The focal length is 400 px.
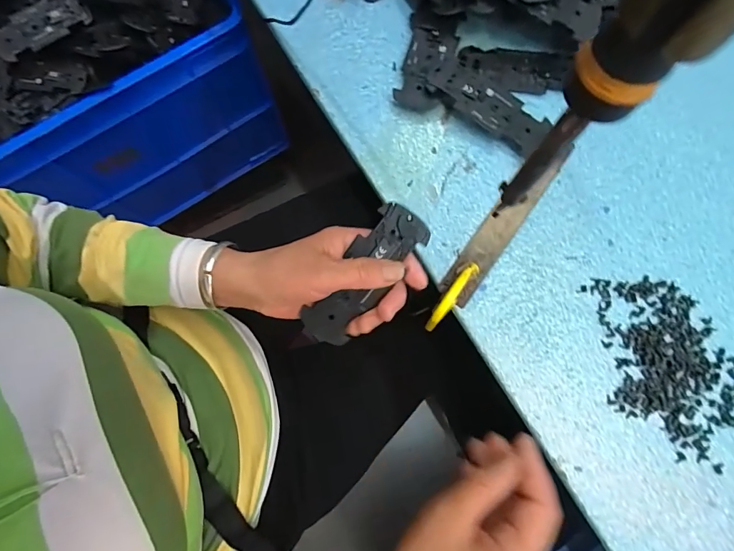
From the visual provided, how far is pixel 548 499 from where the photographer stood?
255 mm

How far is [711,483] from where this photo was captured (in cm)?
31.5

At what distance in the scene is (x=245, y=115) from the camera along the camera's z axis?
75.0 cm

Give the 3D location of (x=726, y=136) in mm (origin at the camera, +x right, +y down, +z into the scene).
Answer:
(345, -133, 389)

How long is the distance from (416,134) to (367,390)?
12.26 inches

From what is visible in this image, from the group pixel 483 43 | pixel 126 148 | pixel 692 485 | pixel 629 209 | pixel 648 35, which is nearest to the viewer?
pixel 648 35

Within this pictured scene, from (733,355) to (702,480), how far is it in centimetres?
10.5

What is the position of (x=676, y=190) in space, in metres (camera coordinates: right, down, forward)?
(0.284, -0.078, 0.371)

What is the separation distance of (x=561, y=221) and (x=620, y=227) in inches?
2.03

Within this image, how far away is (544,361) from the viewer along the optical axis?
0.341 metres

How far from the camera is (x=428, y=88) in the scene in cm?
38.2

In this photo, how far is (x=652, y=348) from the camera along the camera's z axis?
0.338 m

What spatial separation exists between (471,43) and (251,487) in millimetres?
484

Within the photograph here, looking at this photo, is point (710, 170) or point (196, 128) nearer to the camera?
point (710, 170)

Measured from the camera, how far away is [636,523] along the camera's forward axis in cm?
31.1

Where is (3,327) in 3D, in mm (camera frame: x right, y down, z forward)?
(-198, 29, 221)

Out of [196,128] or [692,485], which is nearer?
[692,485]

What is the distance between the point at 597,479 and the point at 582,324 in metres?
0.122

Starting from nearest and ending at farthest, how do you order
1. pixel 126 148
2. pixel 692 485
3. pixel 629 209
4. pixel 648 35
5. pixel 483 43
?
pixel 648 35, pixel 692 485, pixel 629 209, pixel 483 43, pixel 126 148

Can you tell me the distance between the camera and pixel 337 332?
0.333 meters

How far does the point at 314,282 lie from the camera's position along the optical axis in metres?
0.294

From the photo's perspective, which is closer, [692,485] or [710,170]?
[692,485]

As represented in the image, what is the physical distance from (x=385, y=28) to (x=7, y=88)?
52.7 cm
